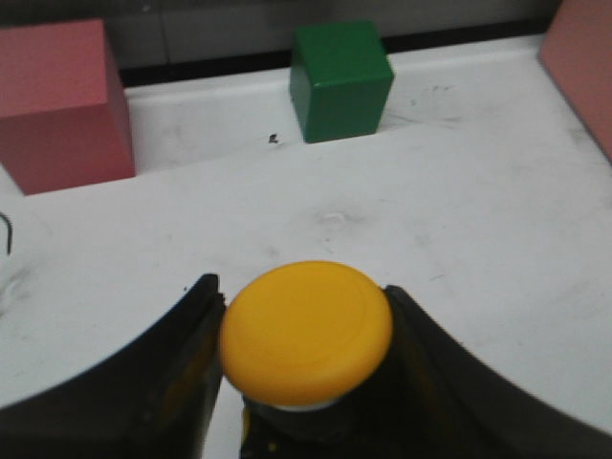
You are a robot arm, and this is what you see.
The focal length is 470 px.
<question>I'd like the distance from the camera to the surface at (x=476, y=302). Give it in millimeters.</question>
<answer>248 millimeters.</answer>
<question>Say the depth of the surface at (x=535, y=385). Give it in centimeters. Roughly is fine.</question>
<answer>23 centimeters.</answer>
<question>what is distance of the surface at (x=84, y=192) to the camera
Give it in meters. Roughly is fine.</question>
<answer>0.27 meters.</answer>
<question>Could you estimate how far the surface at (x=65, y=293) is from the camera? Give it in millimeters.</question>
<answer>234 millimeters.</answer>
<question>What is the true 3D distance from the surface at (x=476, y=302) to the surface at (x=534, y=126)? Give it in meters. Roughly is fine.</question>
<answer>0.14 meters.</answer>
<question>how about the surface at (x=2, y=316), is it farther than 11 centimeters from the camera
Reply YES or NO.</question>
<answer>YES.</answer>
